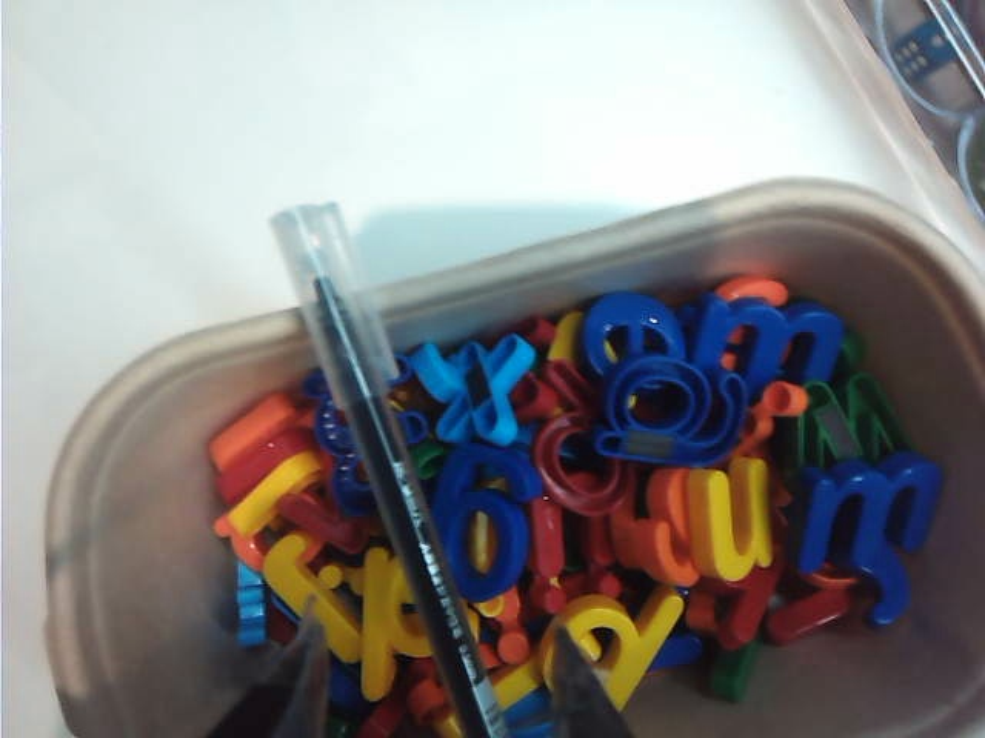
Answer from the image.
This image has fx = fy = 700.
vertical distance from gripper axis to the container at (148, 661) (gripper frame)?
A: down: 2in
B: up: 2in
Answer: A
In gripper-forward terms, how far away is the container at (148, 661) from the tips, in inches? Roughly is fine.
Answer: 1in
